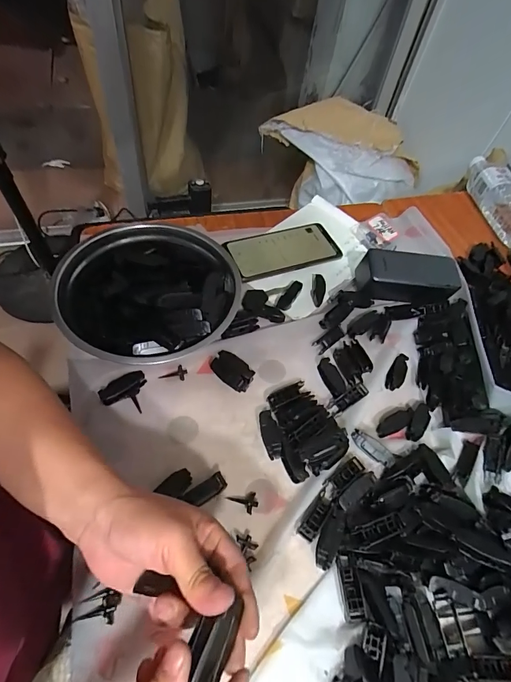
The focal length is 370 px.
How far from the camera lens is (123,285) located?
0.423 metres

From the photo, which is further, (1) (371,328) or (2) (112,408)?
(1) (371,328)

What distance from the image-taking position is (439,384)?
43.8cm

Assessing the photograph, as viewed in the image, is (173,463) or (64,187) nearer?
(173,463)

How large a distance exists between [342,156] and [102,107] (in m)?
0.698

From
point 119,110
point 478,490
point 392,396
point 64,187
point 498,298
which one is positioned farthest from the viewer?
point 64,187

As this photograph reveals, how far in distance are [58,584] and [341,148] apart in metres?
1.125

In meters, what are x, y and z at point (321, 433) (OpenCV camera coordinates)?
(0.066, 0.091, 0.369)

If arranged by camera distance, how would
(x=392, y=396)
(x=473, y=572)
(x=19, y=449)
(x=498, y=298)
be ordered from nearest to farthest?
(x=19, y=449), (x=473, y=572), (x=392, y=396), (x=498, y=298)

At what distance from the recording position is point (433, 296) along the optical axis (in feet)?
1.662

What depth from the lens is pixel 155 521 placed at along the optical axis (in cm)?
24.0

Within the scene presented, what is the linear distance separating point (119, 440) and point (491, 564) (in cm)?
36.1

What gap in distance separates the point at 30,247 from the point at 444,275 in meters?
1.138

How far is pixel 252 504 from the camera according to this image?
0.358 meters

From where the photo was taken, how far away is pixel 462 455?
15.55 inches

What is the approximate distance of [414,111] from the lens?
1.145m

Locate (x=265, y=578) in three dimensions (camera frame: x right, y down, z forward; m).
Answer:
(0.009, 0.208, 0.329)

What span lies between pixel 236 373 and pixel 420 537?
23.9 cm

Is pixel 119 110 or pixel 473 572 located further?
pixel 119 110

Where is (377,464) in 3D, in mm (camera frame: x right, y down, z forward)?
(130, 131, 394)

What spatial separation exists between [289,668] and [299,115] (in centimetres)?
118.4

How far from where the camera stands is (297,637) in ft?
0.996

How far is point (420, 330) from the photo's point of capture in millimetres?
482
